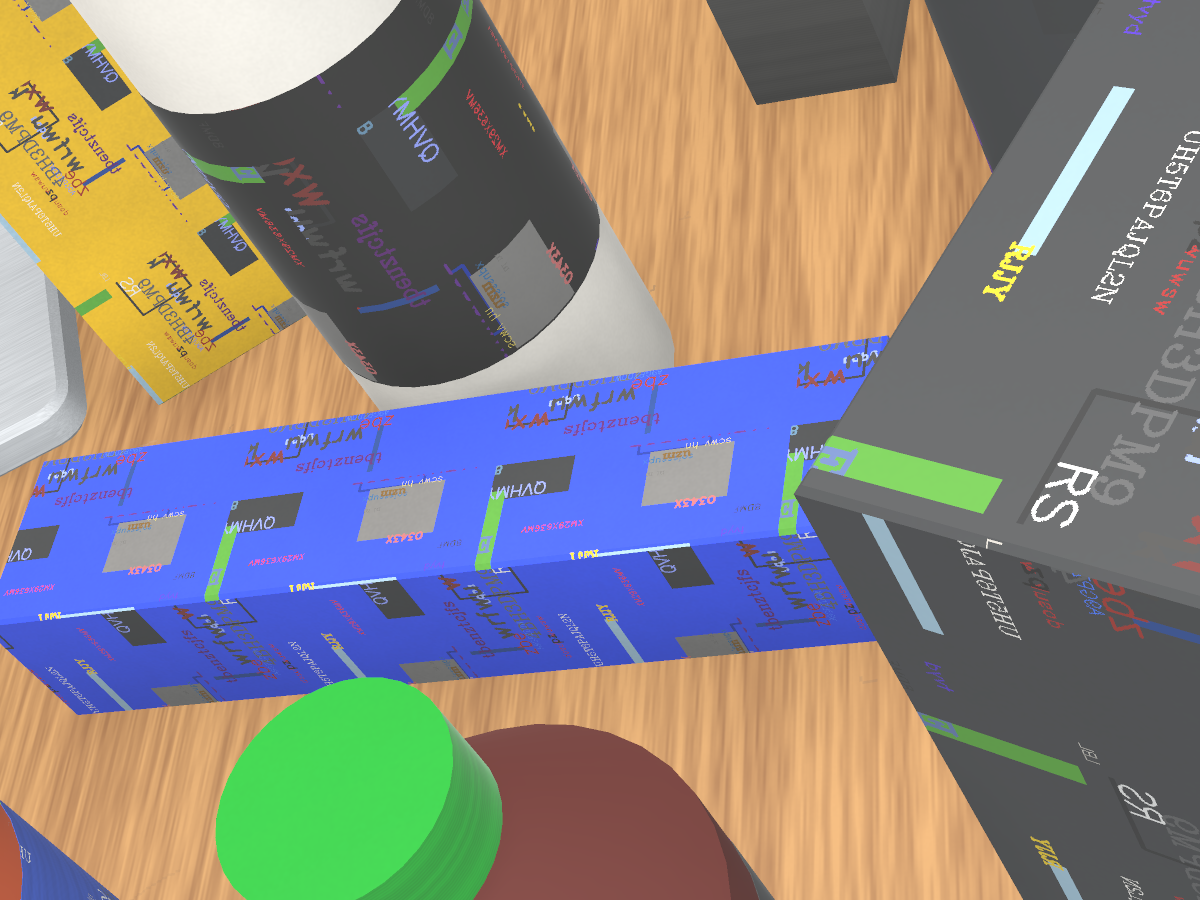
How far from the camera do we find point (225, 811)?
0.25 metres

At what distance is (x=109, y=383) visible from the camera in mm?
534

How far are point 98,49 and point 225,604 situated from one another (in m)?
0.12

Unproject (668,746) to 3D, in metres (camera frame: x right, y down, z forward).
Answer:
(0.012, 0.054, 0.403)

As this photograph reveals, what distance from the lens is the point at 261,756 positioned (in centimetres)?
25.7

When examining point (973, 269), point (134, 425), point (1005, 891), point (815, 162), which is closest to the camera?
point (973, 269)

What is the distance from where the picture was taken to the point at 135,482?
45.1 cm

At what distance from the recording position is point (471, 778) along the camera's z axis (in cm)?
24.9

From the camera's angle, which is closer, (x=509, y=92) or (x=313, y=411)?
(x=509, y=92)

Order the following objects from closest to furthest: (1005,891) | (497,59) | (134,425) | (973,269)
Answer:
(973,269), (1005,891), (497,59), (134,425)

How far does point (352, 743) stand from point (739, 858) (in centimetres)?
5.8

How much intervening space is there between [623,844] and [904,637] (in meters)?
0.05

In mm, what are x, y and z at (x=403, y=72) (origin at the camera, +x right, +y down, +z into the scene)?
(-33, -64, 378)

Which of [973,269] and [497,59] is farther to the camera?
[497,59]

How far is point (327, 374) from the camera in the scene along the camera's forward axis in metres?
0.50

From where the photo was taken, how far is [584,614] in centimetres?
40.5

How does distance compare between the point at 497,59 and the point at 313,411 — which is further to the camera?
the point at 313,411

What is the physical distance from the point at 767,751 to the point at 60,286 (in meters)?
0.20

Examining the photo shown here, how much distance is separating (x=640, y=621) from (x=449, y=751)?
0.524 feet

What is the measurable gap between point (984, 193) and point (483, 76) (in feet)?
0.59

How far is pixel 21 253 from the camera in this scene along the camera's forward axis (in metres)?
0.56

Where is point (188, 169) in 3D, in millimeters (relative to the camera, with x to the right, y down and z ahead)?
(-89, -61, 483)

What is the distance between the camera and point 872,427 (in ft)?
0.71
